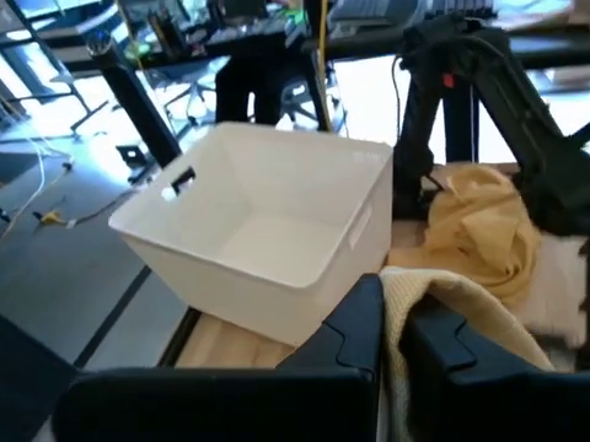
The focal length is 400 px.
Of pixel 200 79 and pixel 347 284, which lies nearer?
pixel 347 284

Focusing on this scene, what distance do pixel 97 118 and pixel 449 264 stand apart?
398.1cm

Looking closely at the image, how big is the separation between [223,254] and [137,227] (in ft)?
0.71

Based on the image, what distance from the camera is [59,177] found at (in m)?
3.34

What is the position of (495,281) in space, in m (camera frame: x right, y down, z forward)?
(0.312, 0.095, 0.586)

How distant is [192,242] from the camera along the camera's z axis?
776 mm

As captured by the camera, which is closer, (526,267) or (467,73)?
(467,73)

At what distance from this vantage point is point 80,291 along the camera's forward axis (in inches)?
90.89

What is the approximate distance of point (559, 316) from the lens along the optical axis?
0.54 metres

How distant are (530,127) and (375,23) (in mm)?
794

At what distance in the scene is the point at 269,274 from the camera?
0.77 m

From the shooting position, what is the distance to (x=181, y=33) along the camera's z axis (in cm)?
215.4

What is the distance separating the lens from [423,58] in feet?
1.60

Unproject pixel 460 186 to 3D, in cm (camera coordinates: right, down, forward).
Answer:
(28.9, -6.1, 66.9)

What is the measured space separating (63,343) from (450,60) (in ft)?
7.26

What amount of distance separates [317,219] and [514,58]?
0.49 m

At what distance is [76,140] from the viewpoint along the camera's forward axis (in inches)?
150.13

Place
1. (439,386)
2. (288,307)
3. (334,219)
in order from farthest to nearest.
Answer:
1. (334,219)
2. (288,307)
3. (439,386)

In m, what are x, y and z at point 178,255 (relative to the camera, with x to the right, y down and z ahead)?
(-0.151, 0.046, 0.543)

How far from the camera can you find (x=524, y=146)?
38.5cm

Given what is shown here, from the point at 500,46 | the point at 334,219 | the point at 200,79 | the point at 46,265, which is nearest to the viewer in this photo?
the point at 500,46

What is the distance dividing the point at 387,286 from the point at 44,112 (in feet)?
16.04
